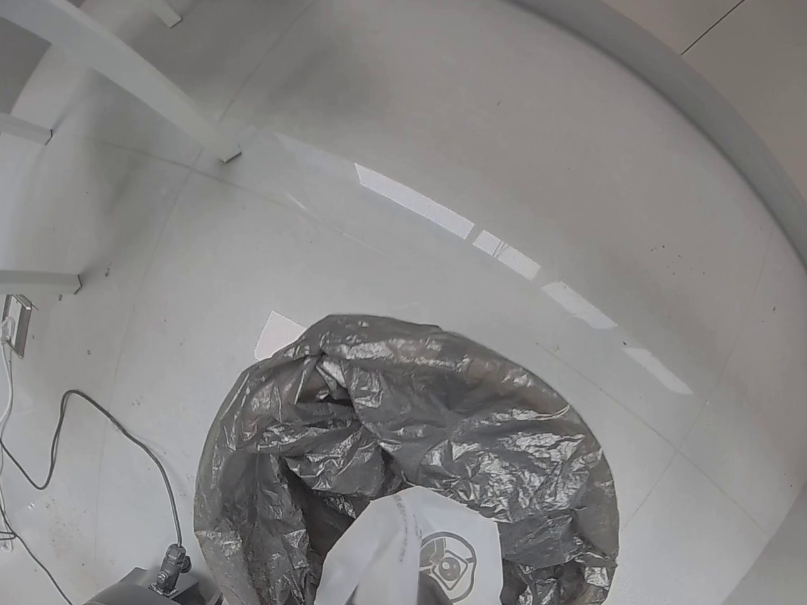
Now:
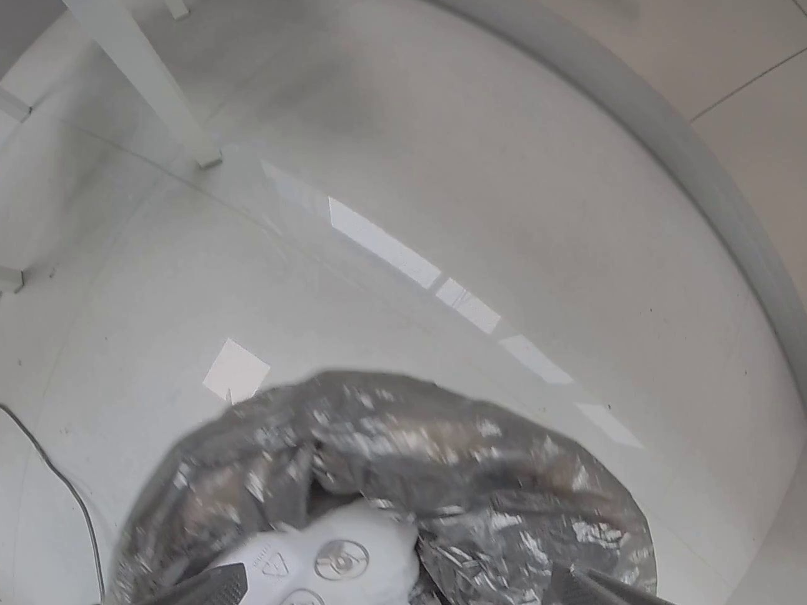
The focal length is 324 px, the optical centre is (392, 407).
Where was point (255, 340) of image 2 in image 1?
[295, 307]
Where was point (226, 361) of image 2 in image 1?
[273, 329]
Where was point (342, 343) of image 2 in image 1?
[371, 301]
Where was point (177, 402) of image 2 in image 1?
[234, 367]
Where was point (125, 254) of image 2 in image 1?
[172, 246]
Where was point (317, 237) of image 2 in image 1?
[339, 210]
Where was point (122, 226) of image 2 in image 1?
[165, 222]
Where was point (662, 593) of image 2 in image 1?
[696, 536]
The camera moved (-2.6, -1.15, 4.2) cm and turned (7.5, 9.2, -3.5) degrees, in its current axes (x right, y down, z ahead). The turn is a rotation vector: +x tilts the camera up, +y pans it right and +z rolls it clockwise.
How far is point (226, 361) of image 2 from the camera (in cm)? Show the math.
Match in image 1: (273, 329)
Lens distortion: too large to triangulate
Depth by eye ~ 31.1 cm
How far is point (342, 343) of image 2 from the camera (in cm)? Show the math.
Match in image 1: (371, 301)
Lens distortion: small
Corrected for the turn = (371, 301) rotated by (-7.5, -9.2, 3.5) degrees = (325, 342)
Shift in x = 325 - 342 = -17 px
Pixels from centre = 325 - 392 = -67 px
Depth = (focal length * move right - pixels from centre * move ahead) / shift = (324 * (-2.6) - (-67) * 4.2) / (-17) = (-842.4 - (-281.4)) / (-17) = -561 / (-17) = 33.0 cm
